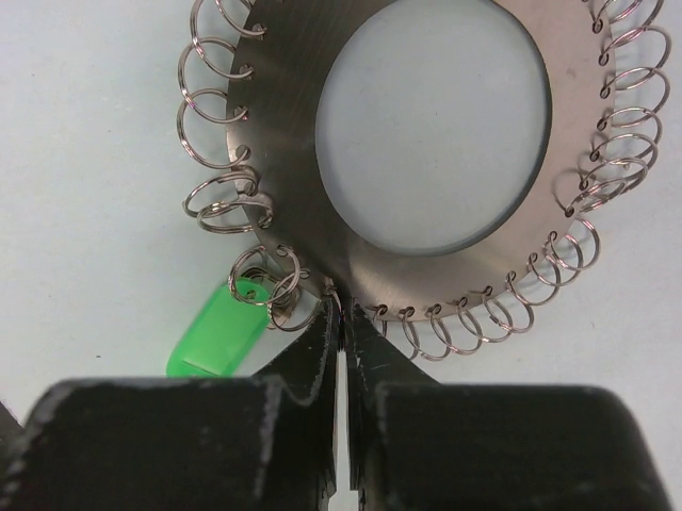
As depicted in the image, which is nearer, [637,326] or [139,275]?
[139,275]

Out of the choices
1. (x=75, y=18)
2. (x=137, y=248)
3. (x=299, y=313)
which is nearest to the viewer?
(x=75, y=18)

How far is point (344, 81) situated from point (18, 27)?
8.9 centimetres

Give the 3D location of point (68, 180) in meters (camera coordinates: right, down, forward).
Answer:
(-0.083, -0.023, 0.123)

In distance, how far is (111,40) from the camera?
0.374 ft

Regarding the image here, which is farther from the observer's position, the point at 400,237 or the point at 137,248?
the point at 400,237

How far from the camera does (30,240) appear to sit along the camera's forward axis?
0.13 m

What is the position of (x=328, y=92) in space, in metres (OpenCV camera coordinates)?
(-0.005, -0.053, 0.133)

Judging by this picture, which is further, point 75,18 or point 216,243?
point 216,243

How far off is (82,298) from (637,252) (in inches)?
9.08

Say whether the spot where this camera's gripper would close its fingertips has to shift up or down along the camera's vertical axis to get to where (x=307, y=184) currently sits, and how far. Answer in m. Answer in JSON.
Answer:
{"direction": "up", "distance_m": 0.041}

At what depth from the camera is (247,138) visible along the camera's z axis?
12.5 cm

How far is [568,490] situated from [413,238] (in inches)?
5.21

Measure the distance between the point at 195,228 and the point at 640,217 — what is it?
0.19 meters

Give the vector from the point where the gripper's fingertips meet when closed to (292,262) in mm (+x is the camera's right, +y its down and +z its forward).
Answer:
(-17, -15, -6)

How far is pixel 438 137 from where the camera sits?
148 mm

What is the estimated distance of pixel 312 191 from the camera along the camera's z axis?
0.14 meters

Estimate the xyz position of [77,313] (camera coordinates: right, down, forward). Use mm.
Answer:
(-89, 19, 137)

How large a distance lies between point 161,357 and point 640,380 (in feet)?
0.80

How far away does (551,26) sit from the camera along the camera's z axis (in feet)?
0.46

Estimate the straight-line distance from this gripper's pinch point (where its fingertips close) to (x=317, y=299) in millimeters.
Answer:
11

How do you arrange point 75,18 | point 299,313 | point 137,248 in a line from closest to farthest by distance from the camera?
point 75,18
point 137,248
point 299,313

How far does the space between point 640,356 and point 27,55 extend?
11.25 inches

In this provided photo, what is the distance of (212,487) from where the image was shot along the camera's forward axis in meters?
0.03

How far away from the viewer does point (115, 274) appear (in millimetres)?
136

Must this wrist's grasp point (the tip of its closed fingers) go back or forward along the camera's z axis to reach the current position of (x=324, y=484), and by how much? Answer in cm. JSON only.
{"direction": "back", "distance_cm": 7.6}

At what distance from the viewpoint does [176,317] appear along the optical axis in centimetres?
14.7
